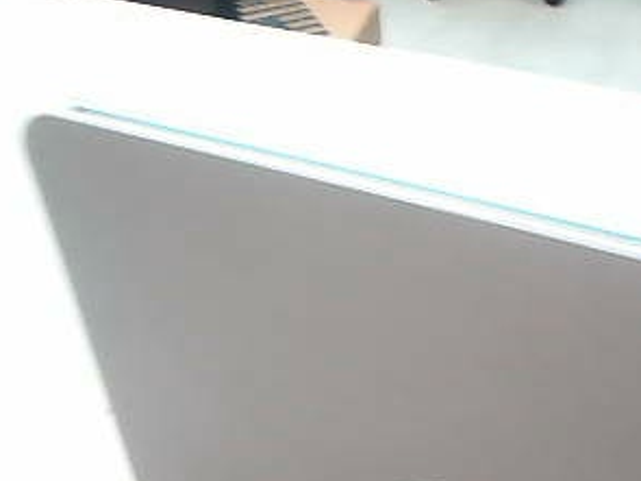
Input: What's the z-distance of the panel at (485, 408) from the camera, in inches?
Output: Around 18.8 inches
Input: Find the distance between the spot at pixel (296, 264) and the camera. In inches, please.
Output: Around 19.2 inches
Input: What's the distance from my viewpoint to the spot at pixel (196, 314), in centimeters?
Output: Around 55.4 centimeters
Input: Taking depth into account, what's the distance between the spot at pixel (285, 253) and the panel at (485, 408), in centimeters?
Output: Around 12.1 centimeters
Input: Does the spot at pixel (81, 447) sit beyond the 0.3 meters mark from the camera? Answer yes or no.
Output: Yes
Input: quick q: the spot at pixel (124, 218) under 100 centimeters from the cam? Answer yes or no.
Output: Yes
